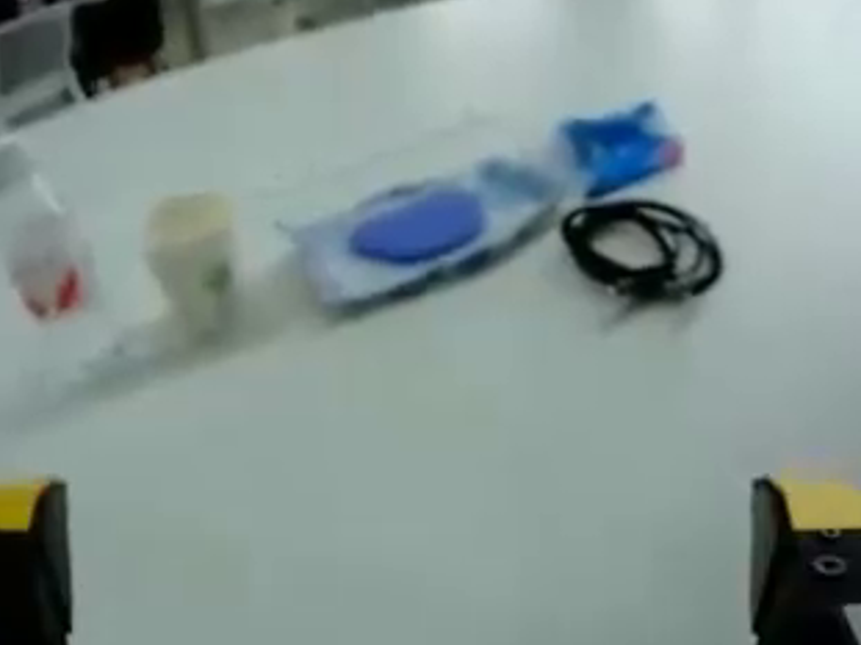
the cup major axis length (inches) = 4
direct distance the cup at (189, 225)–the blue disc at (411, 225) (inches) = 7
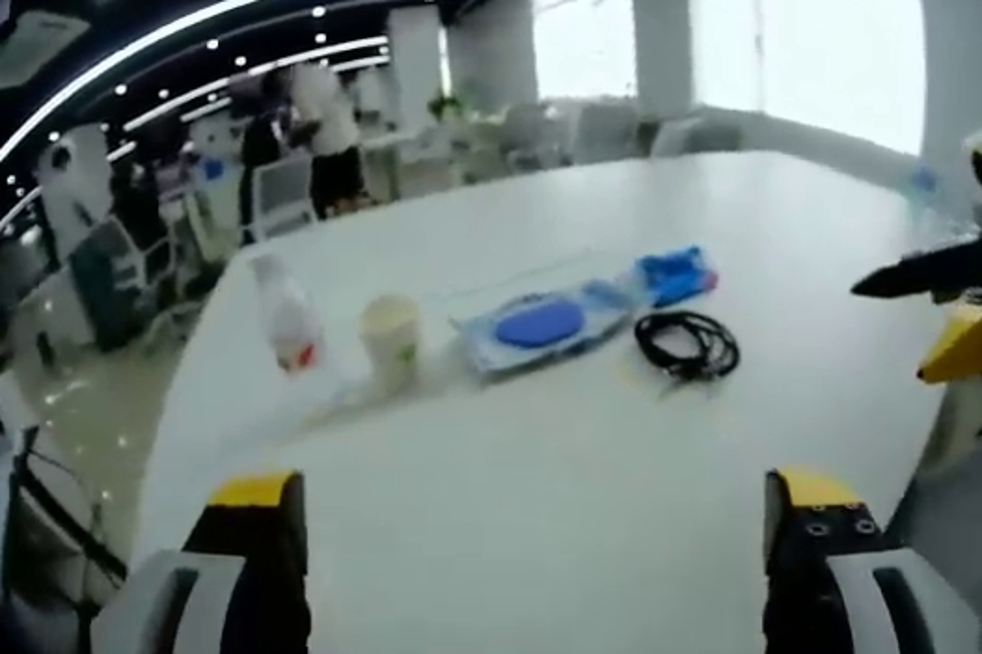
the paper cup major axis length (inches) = 4
